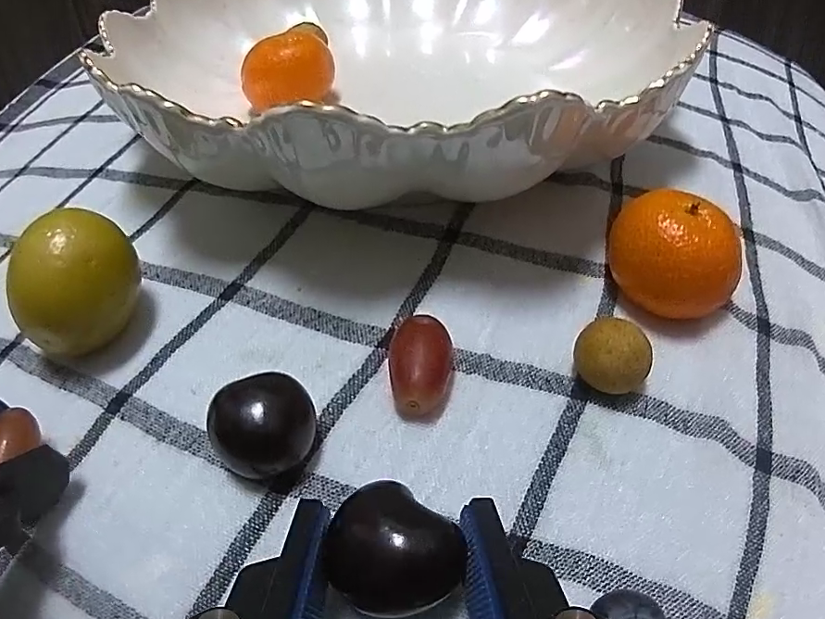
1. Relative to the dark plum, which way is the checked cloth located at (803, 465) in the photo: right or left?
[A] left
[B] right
B
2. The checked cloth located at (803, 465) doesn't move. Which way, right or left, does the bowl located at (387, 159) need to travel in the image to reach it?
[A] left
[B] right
B
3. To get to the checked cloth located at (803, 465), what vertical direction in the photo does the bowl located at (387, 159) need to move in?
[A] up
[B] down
B
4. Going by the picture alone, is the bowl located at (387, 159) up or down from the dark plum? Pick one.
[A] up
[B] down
A
